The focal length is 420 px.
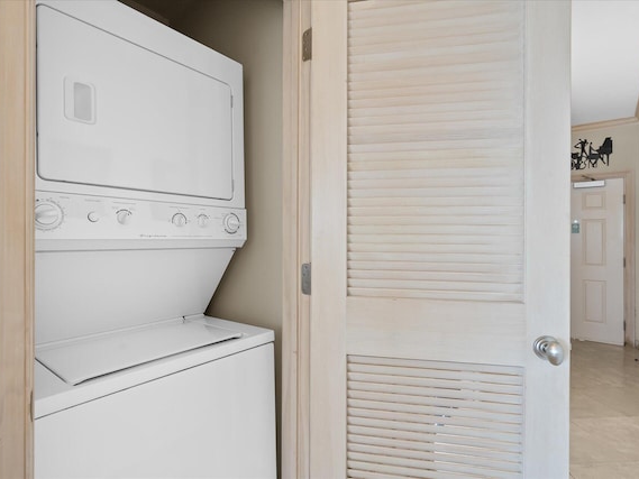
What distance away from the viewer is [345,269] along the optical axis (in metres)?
1.29

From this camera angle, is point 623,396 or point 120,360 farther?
point 623,396

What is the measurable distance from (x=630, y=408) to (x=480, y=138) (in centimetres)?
331

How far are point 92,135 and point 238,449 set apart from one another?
103 cm

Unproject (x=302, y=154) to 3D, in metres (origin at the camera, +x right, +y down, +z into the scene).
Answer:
(-0.06, -0.28, 1.38)

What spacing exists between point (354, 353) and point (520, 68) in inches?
36.7

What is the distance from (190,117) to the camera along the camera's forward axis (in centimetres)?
140

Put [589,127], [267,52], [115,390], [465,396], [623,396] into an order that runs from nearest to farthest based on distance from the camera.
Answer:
[115,390], [465,396], [267,52], [623,396], [589,127]

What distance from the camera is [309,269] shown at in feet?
4.45

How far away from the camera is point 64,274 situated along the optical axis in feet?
3.74

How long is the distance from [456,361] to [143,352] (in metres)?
0.88

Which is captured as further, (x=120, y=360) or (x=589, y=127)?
(x=589, y=127)

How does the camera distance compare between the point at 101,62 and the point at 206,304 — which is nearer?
the point at 101,62

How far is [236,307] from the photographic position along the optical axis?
1.74 metres

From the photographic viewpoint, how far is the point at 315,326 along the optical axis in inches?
52.4

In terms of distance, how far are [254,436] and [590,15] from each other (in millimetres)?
3153

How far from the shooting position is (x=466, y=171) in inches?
47.1

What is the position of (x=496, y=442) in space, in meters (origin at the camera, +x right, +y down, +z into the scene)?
(0.49, 0.56, 1.18)

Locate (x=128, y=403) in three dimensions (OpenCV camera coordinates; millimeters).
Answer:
(-474, 406, 1040)

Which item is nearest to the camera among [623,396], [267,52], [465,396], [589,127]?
[465,396]

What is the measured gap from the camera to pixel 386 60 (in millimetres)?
1250

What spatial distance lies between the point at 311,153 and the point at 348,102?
188mm

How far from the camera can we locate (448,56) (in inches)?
47.6
